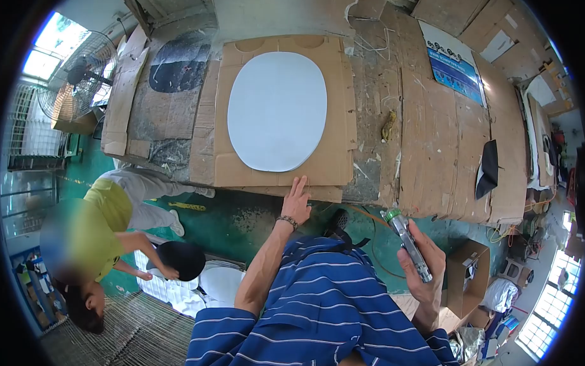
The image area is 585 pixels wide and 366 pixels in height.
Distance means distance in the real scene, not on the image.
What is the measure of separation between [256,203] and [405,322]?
130.8cm

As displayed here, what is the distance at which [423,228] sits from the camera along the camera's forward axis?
56.00 inches

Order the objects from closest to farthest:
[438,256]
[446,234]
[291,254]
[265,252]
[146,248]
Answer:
[438,256]
[265,252]
[291,254]
[146,248]
[446,234]

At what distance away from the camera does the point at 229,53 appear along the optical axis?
2.080ft

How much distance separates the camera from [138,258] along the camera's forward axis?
135.8cm

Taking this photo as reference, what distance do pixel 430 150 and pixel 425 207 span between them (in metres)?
0.25

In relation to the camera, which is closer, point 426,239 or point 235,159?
point 426,239

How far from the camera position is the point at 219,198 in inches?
57.11

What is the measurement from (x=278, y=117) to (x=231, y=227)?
1101mm

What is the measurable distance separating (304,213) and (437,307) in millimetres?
442

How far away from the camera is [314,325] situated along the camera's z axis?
0.24 meters

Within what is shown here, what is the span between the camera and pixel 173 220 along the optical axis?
55.86 inches

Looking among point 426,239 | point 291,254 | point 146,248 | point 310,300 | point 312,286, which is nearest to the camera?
point 426,239

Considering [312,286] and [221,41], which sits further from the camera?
[221,41]

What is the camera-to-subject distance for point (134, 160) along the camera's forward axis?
732 millimetres

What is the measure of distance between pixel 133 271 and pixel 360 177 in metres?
1.43

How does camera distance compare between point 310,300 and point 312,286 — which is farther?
point 312,286

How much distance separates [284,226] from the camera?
0.52 meters

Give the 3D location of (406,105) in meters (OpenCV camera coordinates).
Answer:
(0.493, -0.345, 0.689)

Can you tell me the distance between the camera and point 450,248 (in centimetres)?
133.1

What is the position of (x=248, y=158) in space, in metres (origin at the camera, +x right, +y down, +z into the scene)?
(-0.152, -0.085, 0.656)

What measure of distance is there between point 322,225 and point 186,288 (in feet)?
4.32

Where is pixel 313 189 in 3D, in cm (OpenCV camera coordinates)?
(7.2, 2.1, 67.6)
